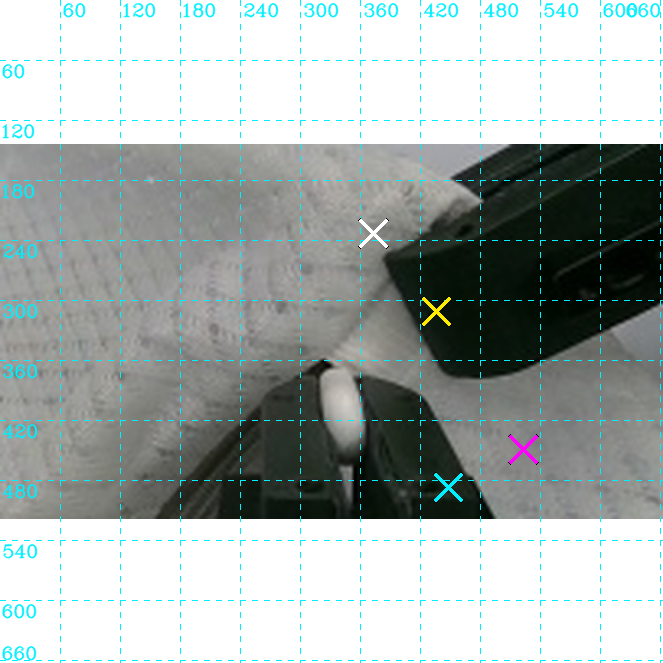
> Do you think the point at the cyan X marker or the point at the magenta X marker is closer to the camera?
the point at the cyan X marker
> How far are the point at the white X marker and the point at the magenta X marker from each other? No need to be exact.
~5 cm
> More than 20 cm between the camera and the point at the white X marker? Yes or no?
no
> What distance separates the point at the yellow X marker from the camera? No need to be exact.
~11 cm
